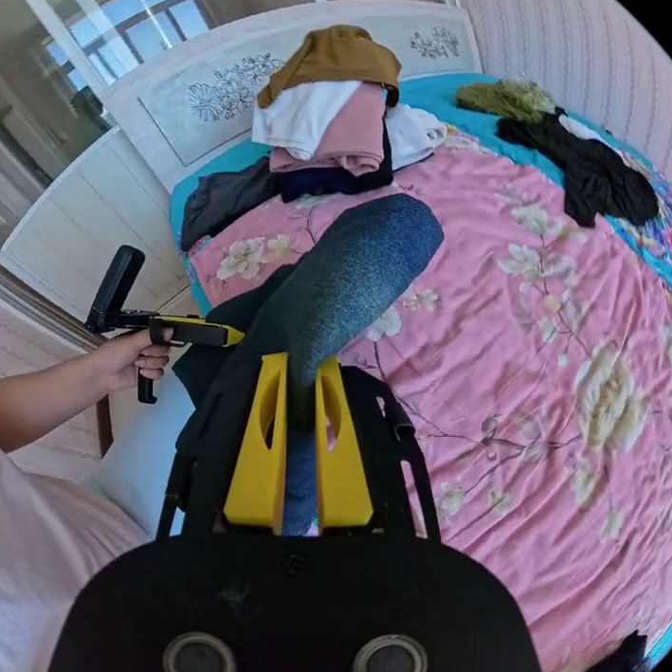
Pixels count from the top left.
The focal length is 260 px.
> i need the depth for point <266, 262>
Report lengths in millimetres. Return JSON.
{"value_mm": 527}
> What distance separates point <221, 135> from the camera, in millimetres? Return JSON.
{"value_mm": 847}
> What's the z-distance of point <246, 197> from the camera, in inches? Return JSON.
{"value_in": 25.6}
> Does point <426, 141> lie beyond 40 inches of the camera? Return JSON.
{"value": false}
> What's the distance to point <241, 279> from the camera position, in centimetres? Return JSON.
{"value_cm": 52.7}
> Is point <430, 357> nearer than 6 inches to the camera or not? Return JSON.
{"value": false}
